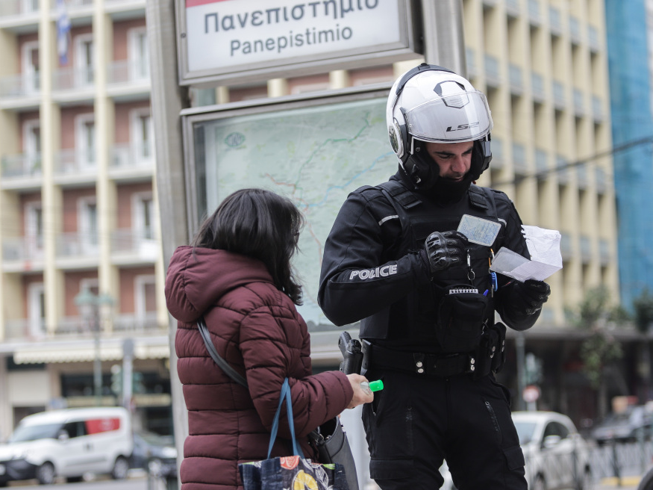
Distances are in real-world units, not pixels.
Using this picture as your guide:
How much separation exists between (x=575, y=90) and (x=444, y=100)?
4858 cm

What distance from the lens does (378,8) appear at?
5.33 m

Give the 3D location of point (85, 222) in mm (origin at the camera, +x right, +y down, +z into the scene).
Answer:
(-9310, -879, 41634)

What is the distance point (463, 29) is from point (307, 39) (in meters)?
0.80

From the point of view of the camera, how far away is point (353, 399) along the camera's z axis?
3.40 metres

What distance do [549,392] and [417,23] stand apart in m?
43.5

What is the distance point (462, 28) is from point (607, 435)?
3502 cm

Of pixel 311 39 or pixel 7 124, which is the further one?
pixel 7 124

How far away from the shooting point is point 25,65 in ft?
140

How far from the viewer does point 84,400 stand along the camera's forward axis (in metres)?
41.4

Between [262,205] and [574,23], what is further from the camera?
[574,23]

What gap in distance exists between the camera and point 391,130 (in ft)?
12.0

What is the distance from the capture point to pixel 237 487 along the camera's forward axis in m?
3.27

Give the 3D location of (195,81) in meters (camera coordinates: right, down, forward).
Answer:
(-0.69, -0.86, 5.66)

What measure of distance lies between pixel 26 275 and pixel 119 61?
908 cm

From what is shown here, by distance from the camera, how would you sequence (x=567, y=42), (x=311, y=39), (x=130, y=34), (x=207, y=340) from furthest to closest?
(x=567, y=42)
(x=130, y=34)
(x=311, y=39)
(x=207, y=340)

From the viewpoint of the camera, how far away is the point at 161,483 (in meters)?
22.0

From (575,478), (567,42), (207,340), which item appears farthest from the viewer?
(567,42)

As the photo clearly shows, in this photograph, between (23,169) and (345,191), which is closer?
(345,191)

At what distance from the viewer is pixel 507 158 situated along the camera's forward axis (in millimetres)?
43923

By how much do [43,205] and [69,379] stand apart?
687cm

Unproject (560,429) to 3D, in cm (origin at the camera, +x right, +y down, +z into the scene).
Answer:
(384, 302, 1762)

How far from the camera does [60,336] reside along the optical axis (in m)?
40.9
